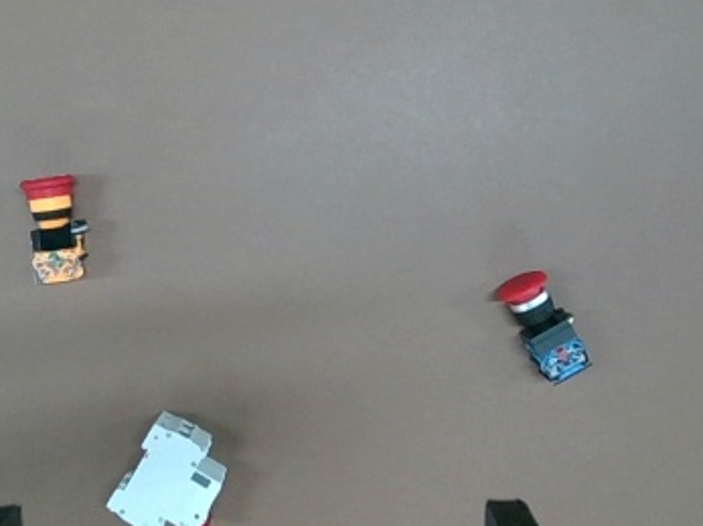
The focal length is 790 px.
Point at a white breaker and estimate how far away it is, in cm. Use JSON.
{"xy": [173, 486], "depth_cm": 56.9}
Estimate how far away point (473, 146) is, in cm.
58.7
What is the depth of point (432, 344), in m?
0.597
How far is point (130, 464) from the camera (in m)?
0.606
